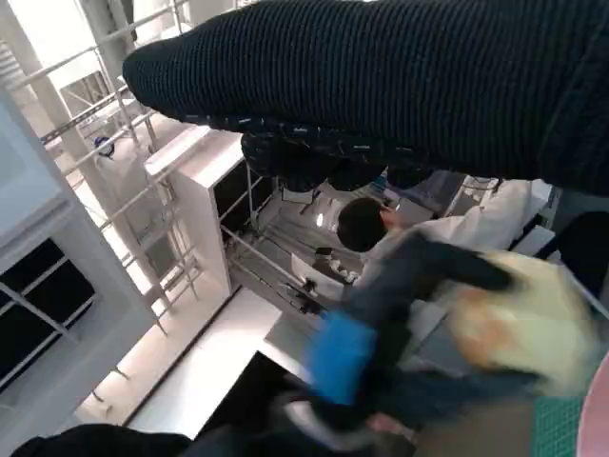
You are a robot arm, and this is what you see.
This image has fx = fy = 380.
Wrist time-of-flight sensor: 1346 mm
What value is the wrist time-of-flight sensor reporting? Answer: The wrist time-of-flight sensor is reporting 1346 mm.
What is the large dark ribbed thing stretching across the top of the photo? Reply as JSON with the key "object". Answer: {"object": "gripper finger"}
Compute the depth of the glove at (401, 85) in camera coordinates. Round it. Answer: 3 inches
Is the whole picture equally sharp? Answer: No, the pale yellowish object and the dark shape holding it are blurred, while the ribbed surface at the top is clearer.
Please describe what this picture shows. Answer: A tilted view of an indoor space with white metal racks and railings, a dark-haired person in a light top in the background, and dark gripper parts near a blurry pale yellowish object up close.
